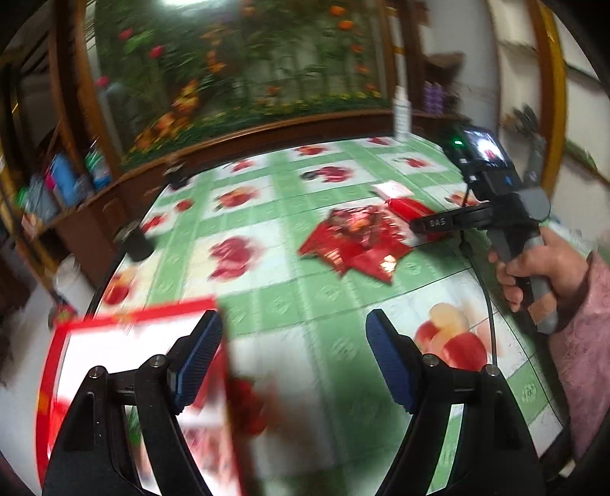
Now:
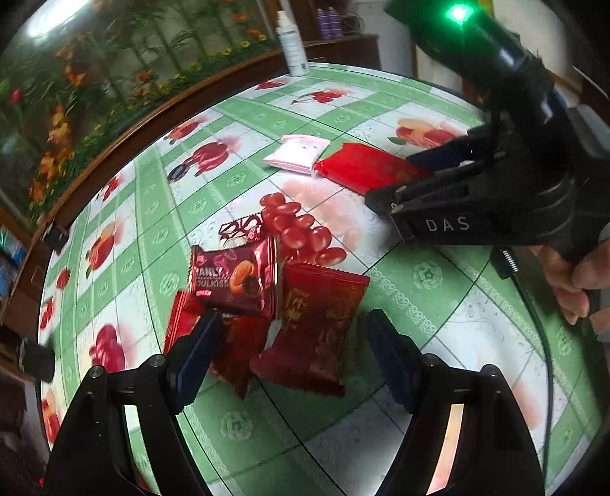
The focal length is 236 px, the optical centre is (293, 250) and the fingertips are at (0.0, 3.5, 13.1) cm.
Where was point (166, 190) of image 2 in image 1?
[300, 182]
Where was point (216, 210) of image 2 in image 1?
[339, 202]
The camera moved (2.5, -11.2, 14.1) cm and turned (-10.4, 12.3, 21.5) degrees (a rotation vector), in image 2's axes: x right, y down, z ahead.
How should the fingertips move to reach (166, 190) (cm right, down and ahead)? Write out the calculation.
Match in image 1: (300, 182)
Lens distortion: too large to triangulate
Depth ~ 27.3 cm
Right of the camera ~ -16.8 cm
Down from the camera ~ -7.9 cm
Offset = (right, down, depth) - fingertips = (-16.8, -7.9, 27.3) - (0.0, 3.5, 13.1) = (-16.8, -11.4, 14.2) cm
Would closing now pinch that exact spot? no
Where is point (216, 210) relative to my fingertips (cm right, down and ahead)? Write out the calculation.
Match in image 1: (339, 202)
Lens distortion: small
Without the rotation = (339, 202) rotated by (10.4, -12.3, -21.5) degrees = (260, 152)
Disparity in y = 152 - 210 = -58 px
Pixels from centre = 152 - 250 = -98 px
Depth = (focal length * move down - pixels from centre * move ahead) / disparity = (236 * (-11.2) - (-98) * 14.1) / (-58) = (-2643.2 - (-1381.8)) / (-58) = -1261.4 / (-58) = 21.7 cm
Right of the camera ~ -7.4 cm
Down from the camera ~ -3.9 cm
Offset = (right, down, depth) - fingertips = (-7.4, -3.9, 21.7) - (0.0, 3.5, 13.1) = (-7.4, -7.4, 8.6) cm
Would closing now pinch that exact spot? no
